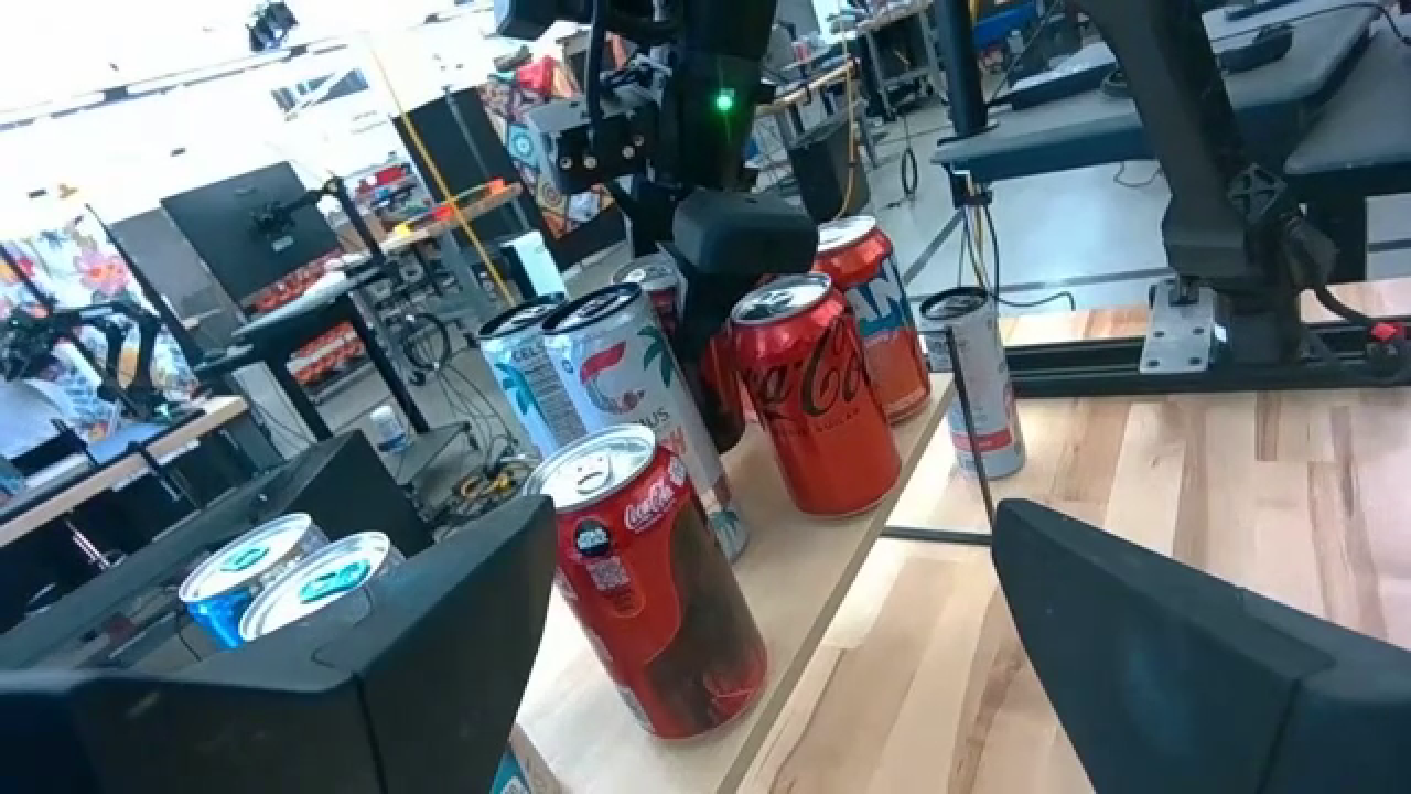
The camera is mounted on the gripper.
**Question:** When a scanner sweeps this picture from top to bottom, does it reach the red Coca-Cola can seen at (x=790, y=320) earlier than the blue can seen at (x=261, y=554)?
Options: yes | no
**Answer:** yes

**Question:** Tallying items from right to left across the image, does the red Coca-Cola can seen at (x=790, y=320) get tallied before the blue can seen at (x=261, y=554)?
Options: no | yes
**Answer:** yes

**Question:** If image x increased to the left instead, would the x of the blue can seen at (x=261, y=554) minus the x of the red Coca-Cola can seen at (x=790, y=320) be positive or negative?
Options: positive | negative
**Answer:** positive

